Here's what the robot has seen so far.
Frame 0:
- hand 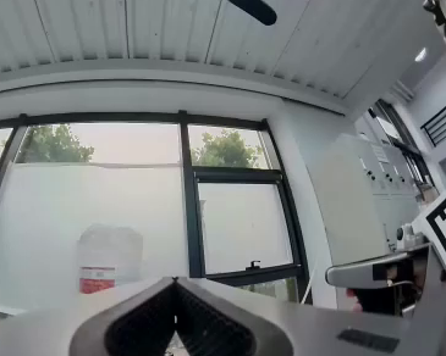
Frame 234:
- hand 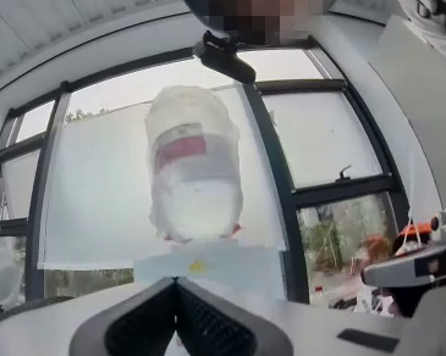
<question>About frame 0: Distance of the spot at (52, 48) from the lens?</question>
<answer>966 mm</answer>
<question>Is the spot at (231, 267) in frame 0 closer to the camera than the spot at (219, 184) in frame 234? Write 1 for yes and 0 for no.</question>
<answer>0</answer>
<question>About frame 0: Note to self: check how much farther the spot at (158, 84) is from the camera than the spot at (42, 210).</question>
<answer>515 mm</answer>
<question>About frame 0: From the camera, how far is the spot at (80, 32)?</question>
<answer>990 mm</answer>
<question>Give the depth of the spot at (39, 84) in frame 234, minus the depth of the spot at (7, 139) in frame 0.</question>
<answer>185 mm</answer>
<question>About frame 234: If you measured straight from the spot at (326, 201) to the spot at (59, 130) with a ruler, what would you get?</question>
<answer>2126 mm</answer>
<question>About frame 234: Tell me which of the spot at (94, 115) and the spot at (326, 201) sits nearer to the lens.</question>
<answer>the spot at (326, 201)</answer>
